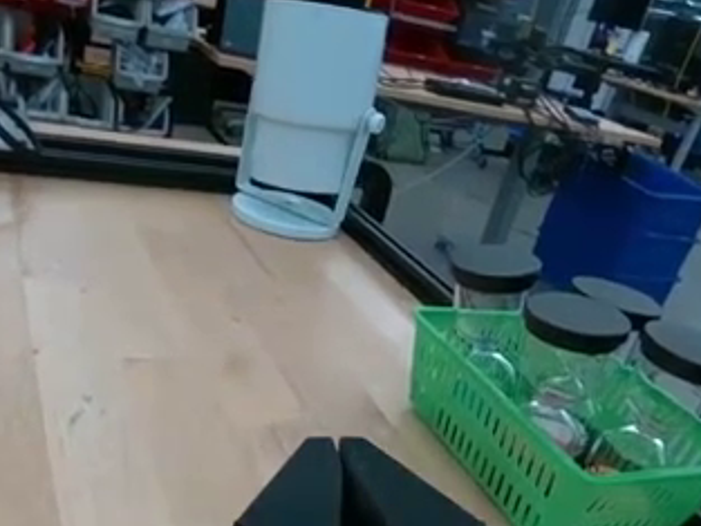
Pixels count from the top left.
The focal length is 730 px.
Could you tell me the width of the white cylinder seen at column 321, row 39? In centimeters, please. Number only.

10.2

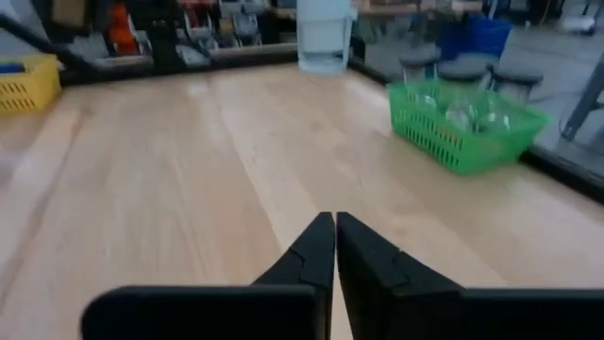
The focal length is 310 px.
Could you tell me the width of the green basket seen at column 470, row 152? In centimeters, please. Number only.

8.6

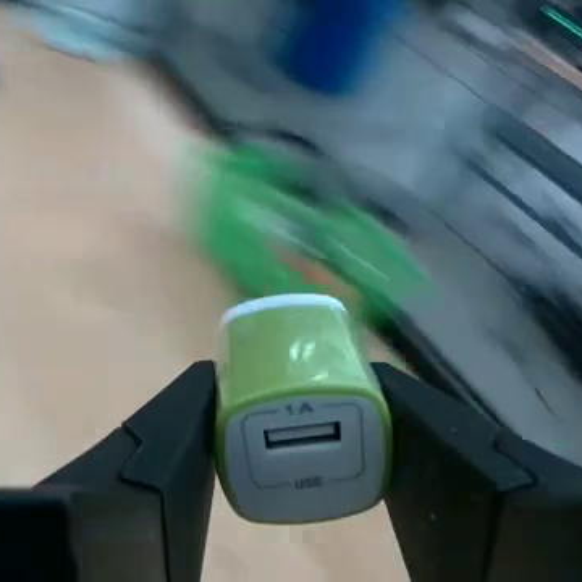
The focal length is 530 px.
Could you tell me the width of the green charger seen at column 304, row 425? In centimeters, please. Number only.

2.6

